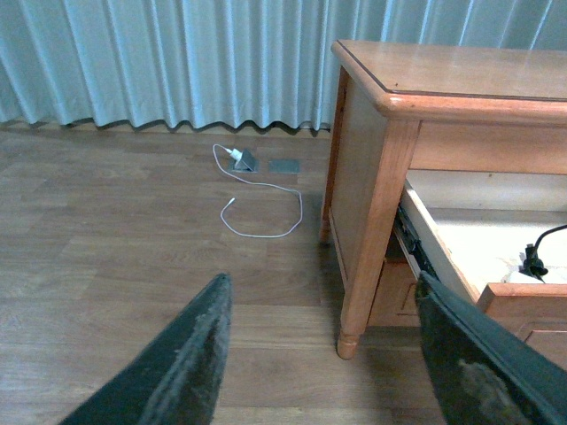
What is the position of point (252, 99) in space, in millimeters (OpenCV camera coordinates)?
(-138, -543, 1625)

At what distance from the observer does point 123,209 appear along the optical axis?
1109 millimetres

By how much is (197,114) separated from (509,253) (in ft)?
4.771

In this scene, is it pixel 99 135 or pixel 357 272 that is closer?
pixel 357 272

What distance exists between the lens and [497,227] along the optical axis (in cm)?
52.8

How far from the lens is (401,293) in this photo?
558 mm

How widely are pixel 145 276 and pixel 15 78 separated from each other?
4.163ft

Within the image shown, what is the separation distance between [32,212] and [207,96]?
874mm

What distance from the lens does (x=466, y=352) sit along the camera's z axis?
0.237ft

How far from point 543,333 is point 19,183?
149.3 centimetres

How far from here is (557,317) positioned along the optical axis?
270 millimetres

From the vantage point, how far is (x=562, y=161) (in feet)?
1.405

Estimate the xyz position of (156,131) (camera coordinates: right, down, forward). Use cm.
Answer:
(-60.6, -41.1, 168.4)

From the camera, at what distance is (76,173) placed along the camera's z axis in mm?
1305

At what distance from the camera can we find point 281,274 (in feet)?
2.902

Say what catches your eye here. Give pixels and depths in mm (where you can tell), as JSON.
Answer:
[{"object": "thin white cable", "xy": [258, 236]}, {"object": "floor socket plate", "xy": [283, 166], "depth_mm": 1407}, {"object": "white plug", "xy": [237, 155], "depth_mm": 1404}]

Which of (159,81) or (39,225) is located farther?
(159,81)

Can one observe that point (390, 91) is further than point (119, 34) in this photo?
No
